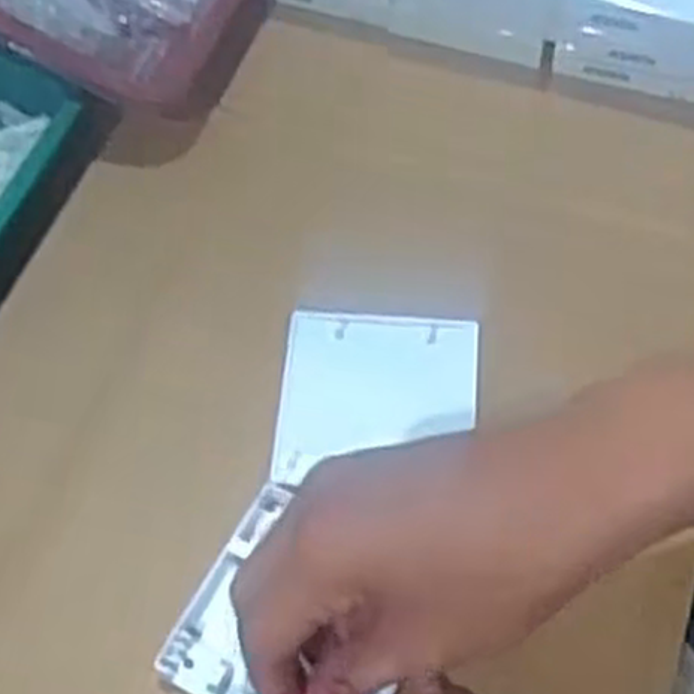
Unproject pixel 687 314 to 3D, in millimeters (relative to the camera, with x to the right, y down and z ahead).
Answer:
(160, -15, 545)

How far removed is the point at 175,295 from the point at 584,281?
20.0 centimetres

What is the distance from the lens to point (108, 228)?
57.5 cm

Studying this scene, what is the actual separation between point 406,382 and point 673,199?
0.169 metres

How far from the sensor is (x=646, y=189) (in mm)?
577

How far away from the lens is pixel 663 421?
370mm

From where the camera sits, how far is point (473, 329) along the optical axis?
0.529 m

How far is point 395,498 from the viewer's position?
37.0cm

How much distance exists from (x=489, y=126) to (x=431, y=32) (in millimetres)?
65

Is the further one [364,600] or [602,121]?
[602,121]

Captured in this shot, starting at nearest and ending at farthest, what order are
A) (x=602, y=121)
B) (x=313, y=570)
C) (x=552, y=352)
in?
(x=313, y=570) → (x=552, y=352) → (x=602, y=121)

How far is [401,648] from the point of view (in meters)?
0.381

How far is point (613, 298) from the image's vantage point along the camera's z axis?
0.551 metres

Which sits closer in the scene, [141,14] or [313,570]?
[313,570]

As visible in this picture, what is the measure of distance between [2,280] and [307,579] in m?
0.240

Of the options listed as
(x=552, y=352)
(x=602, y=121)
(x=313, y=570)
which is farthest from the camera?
(x=602, y=121)

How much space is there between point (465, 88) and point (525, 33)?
42 mm

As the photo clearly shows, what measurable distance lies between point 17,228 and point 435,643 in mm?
277

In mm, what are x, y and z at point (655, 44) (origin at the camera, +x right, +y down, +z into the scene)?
(153, -150, 568)

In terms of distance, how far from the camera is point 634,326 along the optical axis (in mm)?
544

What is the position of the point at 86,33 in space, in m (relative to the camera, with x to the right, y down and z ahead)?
(-0.130, -0.155, 0.571)

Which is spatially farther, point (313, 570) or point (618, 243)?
point (618, 243)

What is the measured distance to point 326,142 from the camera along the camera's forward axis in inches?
23.11
